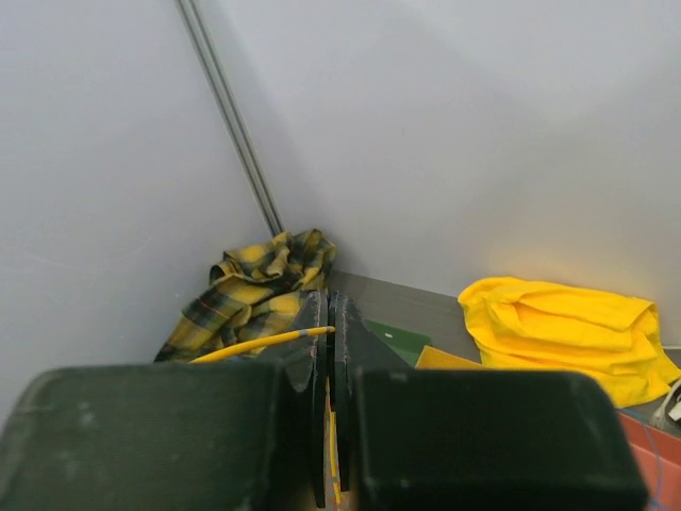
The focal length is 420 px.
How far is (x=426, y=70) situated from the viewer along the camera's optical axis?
0.626 m

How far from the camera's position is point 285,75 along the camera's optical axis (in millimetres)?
764

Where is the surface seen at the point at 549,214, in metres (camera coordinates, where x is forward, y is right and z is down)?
(0.664, 0.333, -0.065)

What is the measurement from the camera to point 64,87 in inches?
24.96

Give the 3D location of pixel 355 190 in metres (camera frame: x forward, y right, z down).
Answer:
(0.855, 0.028, -0.133)

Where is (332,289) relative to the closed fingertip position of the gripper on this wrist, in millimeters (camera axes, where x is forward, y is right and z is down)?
(867, -21, 65)

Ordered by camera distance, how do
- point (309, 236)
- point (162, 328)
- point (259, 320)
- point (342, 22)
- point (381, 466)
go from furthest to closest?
point (309, 236), point (162, 328), point (259, 320), point (342, 22), point (381, 466)

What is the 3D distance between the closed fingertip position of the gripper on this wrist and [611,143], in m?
0.569

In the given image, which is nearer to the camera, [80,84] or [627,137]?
[627,137]

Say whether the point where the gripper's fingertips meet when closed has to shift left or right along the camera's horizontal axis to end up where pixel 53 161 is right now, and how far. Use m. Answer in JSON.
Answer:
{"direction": "left", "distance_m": 0.444}

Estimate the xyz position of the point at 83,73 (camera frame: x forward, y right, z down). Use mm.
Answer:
(653, -409, -286)

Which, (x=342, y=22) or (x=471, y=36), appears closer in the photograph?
(x=471, y=36)

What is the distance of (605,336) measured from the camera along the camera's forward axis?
629 millimetres

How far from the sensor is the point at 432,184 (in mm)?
748

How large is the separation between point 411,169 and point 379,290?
32.6cm

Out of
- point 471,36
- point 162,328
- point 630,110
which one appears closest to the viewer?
point 630,110

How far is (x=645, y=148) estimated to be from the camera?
21.10 inches

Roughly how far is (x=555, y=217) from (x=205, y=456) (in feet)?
2.383

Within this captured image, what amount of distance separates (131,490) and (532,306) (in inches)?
28.76

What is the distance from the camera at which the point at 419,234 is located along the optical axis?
841 millimetres

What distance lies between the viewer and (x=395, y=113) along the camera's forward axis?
697 millimetres

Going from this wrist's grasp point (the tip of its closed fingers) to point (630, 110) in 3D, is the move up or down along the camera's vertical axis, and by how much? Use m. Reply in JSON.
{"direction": "up", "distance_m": 0.200}

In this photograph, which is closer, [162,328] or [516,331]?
[516,331]

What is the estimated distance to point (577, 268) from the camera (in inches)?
27.55

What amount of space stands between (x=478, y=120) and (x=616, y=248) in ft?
0.959

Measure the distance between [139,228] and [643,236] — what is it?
0.840 metres

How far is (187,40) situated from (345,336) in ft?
2.824
